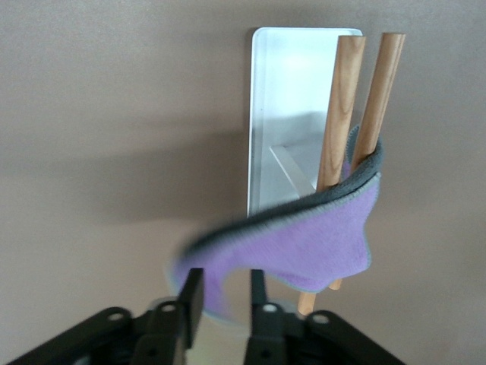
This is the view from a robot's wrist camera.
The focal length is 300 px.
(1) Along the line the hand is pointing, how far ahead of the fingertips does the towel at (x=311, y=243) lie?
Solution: 5.5 centimetres
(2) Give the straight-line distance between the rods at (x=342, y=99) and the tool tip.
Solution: 13.4 centimetres
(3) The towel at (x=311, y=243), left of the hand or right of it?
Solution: right
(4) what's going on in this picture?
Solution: a black two-fingered gripper is over a plain surface, near a purple cloth with a dark grey edge that's draped around two wooden sticks, next to a pale rectangular tray-like object.
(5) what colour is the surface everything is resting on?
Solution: it's a plain brownish beige.
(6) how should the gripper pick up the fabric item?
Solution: pinch a loose edge of it gently and lift slowly so it doesn't drag the things around it.
